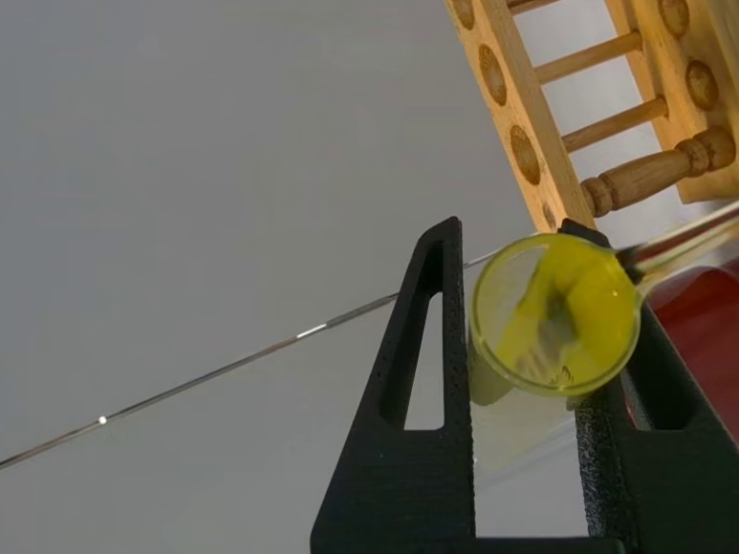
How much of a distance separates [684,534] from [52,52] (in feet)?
1.439

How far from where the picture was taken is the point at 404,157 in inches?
16.32

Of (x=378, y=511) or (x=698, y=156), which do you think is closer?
(x=378, y=511)

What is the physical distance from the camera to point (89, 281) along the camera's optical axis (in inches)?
16.34

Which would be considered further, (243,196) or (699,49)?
(243,196)

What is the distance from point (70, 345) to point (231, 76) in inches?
7.79

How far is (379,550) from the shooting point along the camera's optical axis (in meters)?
0.069

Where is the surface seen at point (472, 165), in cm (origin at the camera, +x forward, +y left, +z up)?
(41.6, -7.2, 7.6)

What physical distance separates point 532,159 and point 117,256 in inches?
11.54

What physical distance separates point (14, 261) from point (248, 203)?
0.143 m

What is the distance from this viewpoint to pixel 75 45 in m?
0.402

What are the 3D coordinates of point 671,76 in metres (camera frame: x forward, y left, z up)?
(0.229, -0.120, 0.080)

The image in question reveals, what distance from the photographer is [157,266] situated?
0.416m

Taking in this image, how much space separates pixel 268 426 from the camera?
0.427m

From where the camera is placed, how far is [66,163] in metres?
0.408

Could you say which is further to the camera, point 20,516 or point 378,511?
point 20,516

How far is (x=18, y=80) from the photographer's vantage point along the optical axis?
40.2 centimetres

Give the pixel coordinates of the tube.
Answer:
[555, 314]
